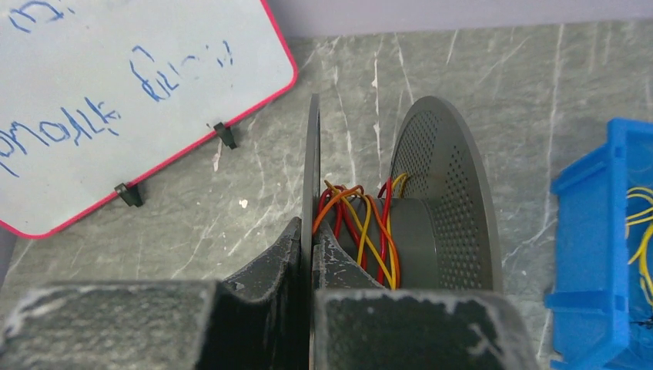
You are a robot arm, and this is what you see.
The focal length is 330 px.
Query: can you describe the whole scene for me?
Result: a dark grey spool with red, orange and yellow cables between its two discs is right in front of the gripper, over a grey marbled surface with pale veins. a whiteboard with a red edge and blue handwriting is at the upper left. on the right there's a blue plastic crate with some yellow cable inside.
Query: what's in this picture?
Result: a gripper's view of a dark grey spool with colourful cables in it, on a grey marbled surface with a whiteboard and a blue crate nearby.
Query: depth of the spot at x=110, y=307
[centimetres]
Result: It's 3.3 cm away.
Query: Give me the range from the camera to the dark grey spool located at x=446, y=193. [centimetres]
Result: 15.1 cm, roughly.
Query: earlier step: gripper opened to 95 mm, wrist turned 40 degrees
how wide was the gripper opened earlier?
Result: 95 mm
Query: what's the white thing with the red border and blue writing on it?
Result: it's a whiteboard.
